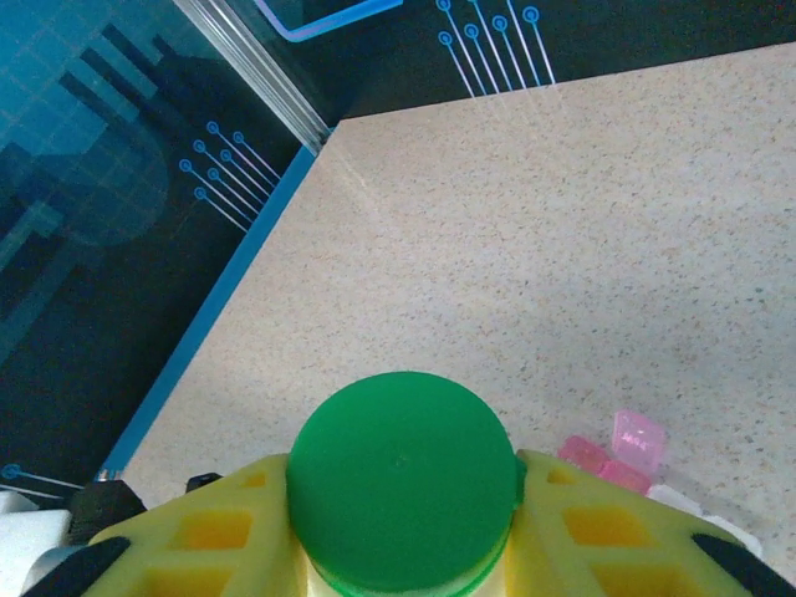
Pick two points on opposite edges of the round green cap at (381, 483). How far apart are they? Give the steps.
Physical size ≈ 3.7 cm
Edge pixels: (287, 491), (518, 472)
Size in the image = √((518 − 287)² + (491 − 472)²) = 232 px
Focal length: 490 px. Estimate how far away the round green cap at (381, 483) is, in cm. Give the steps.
Depth = focal length × physical size / size in the image = 490 × 3.7 / 232 = 7.8 cm
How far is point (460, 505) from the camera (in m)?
0.077
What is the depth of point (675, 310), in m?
0.354
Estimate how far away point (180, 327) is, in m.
0.724
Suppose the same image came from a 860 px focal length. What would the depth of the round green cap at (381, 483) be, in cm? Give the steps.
Depth = focal length × physical size / size in the image = 860 × 3.7 / 232 = 13.7 cm
